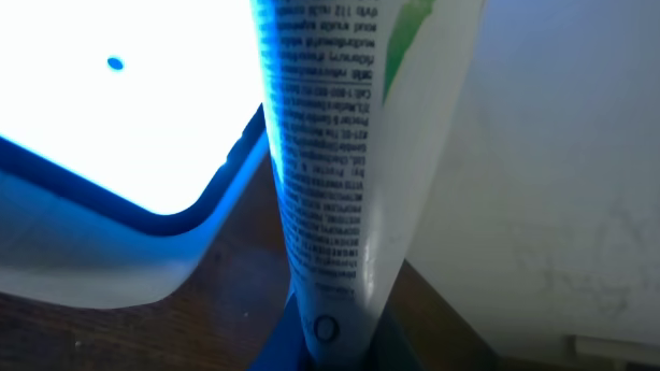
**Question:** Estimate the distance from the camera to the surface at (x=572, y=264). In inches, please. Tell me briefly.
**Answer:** Looks like 12.9 in.

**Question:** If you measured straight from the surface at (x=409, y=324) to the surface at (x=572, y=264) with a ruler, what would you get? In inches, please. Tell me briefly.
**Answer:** Roughly 6.7 in.

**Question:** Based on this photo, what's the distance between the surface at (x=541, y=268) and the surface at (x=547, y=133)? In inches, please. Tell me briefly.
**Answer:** Just about 7.7 in.

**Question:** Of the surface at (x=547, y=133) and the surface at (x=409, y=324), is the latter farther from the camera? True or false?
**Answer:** True.

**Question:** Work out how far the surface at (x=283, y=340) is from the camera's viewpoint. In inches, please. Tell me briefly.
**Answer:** Roughly 2.6 in from the viewpoint.

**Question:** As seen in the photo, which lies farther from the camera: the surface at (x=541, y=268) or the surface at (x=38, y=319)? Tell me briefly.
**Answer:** The surface at (x=541, y=268) is the farther one.

